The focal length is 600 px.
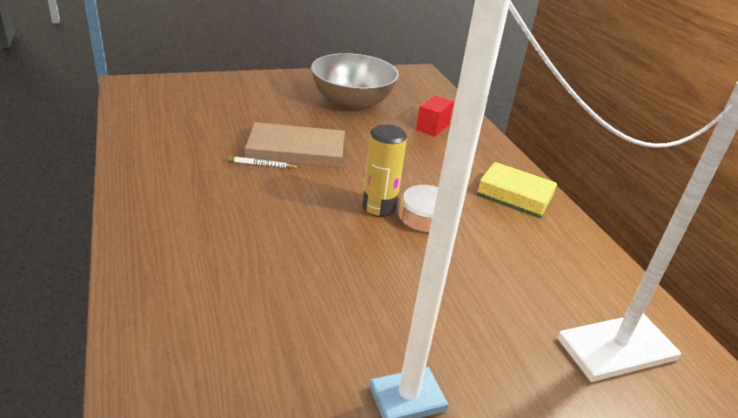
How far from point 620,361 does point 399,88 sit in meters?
0.79

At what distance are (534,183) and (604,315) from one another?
0.27 metres

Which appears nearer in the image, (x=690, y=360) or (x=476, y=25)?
(x=476, y=25)

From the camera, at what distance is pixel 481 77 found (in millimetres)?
418

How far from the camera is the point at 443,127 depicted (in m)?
1.16

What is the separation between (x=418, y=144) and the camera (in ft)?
3.65

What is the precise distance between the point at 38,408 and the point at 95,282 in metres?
0.80

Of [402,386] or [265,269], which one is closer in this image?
[402,386]

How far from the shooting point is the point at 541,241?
35.41 inches

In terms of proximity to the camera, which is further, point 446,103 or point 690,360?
point 446,103

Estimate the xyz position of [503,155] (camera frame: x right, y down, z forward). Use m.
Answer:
(0.250, -0.099, 1.108)

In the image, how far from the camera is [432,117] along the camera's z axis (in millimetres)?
1122

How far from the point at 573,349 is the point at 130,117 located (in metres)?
0.84

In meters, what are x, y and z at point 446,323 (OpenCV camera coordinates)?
(0.097, 0.142, 0.740)

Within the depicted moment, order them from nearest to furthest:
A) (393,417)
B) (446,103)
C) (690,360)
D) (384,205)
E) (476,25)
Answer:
(476,25) → (393,417) → (690,360) → (384,205) → (446,103)

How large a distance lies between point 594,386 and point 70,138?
2163 millimetres

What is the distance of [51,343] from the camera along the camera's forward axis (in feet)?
4.85

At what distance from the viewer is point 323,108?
1.19 metres

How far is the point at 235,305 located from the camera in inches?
28.74

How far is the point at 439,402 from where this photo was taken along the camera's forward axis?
2.047 ft

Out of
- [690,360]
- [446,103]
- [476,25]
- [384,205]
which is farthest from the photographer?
[446,103]

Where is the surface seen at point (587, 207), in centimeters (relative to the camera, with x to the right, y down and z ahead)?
(50.3, -0.3, 137.8)

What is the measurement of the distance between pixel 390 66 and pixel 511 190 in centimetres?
42.8
